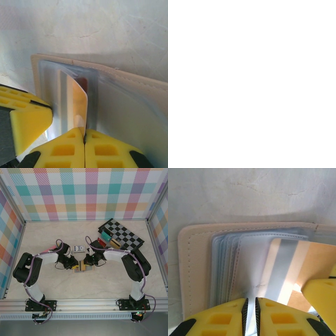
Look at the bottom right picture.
What distance is point (303, 260) from the camera at? Give it in cm. Number only.
=> 10.4
Give the 3D distance separating point (303, 260) and point (252, 314). Give it in cm. Number only.
=> 5.8
I'm checking: the yellow credit card at (314, 259) further than 6 cm from the camera? Write 1 for yes and 0 for no.
=> 1
From this vantage point, how far off is point (269, 258)? Give it in cm. Number only.
=> 8.7
Give the depth of point (252, 314) relative to the camera. Give it in cm. Number only.
=> 10.9
Quick one: point (230, 303) nearer the lens than point (325, 257)? Write 1 for yes and 0 for no.
=> 1
Estimate depth: point (311, 197). Give it in cm. Number only.
=> 10.3
camera to point (293, 174) distance pls
Give it in cm. Number only.
=> 8.0
